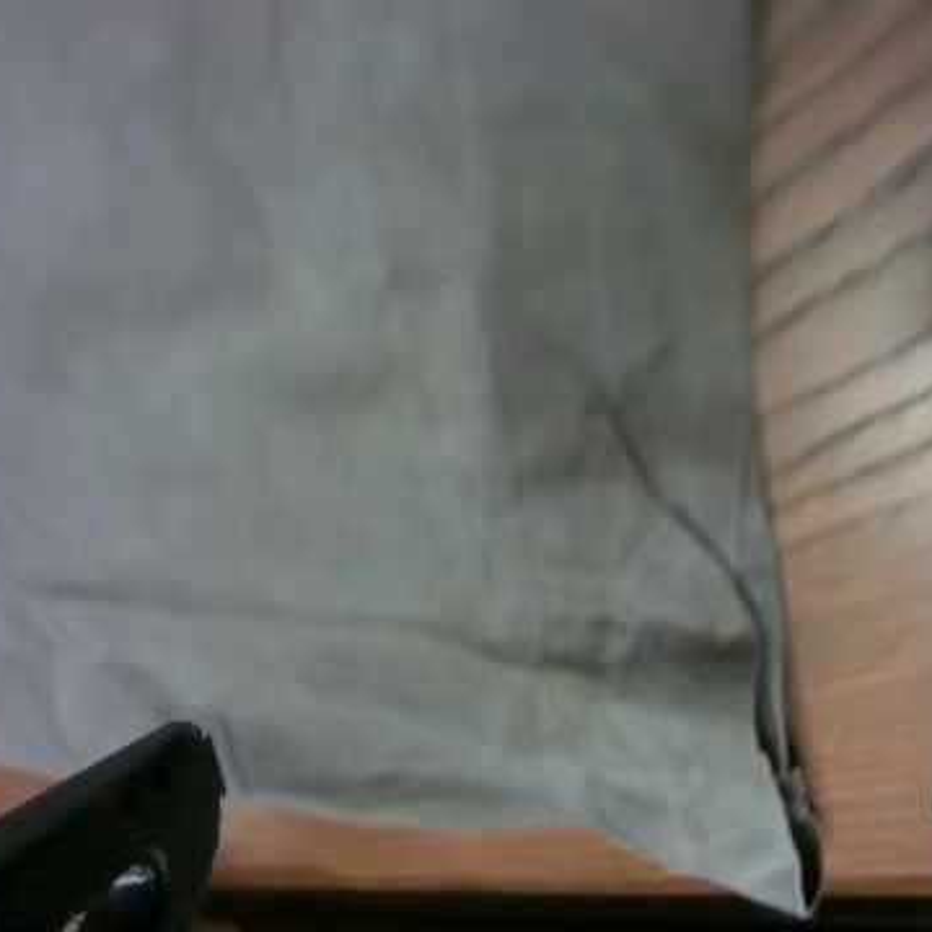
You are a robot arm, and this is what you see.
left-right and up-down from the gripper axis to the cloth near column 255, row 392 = 65 millimetres left, then 14 millimetres up
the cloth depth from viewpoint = 168 millimetres
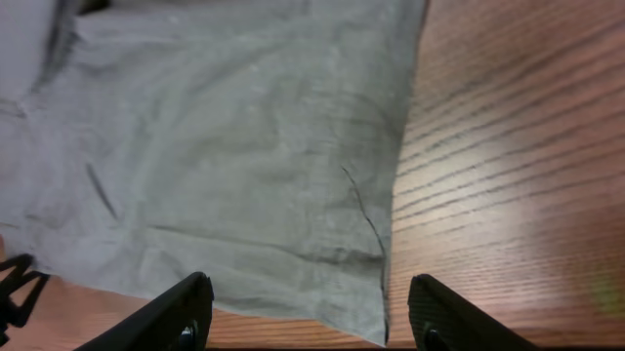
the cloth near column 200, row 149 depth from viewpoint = 238 millimetres
